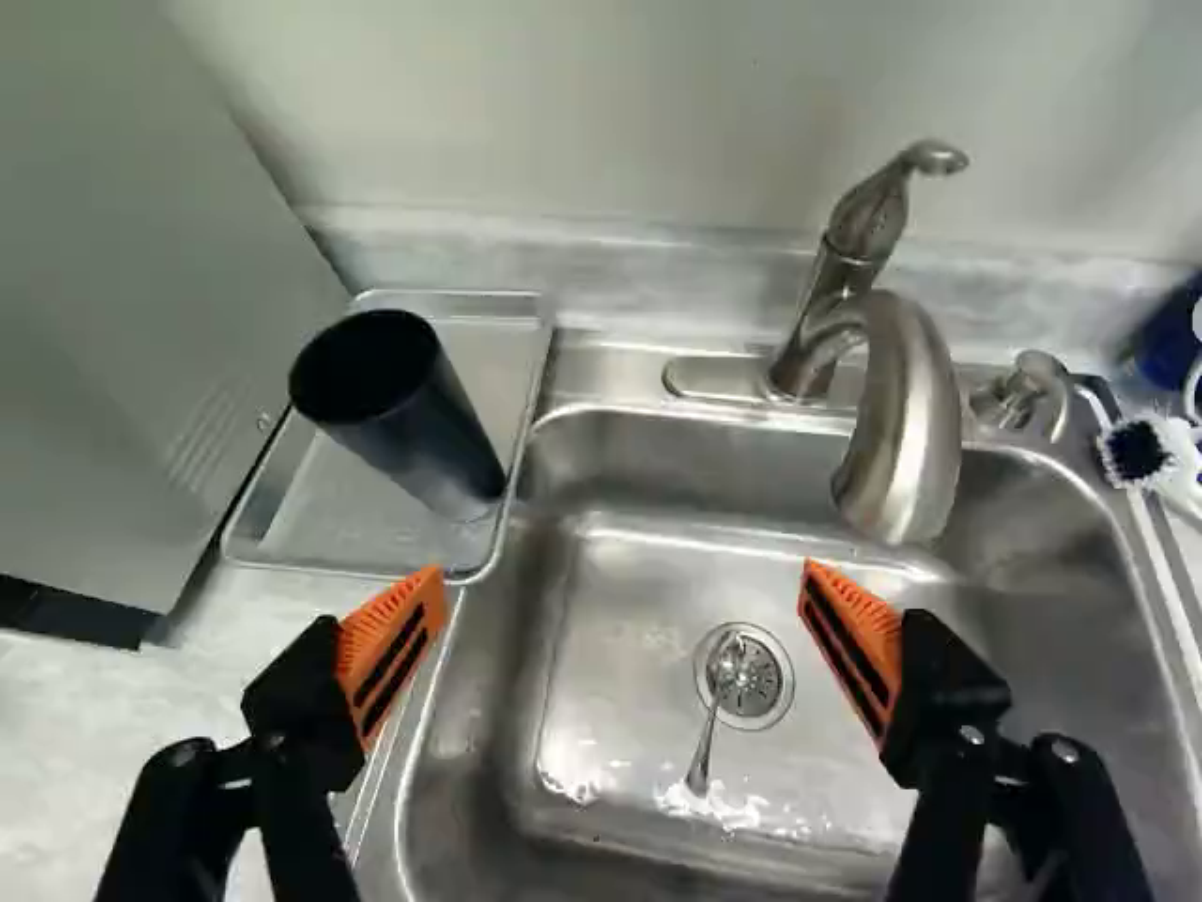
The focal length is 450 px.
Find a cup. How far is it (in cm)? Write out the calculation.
Position in the image: (372, 380)
Edges: (320, 333), (504, 476)
Apparent size = √((504 - 320)² + (476 - 333)²) = 233 px
Actual size ≈ 16.4 cm
Depth = focal length × actual size / apparent size = 450 × 16.4 / 233 = 31.7 cm
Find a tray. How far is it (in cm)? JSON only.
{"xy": [314, 508], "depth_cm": 40.4}
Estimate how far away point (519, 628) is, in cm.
48.4
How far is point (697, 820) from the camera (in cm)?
45.5
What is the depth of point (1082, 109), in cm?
30.6
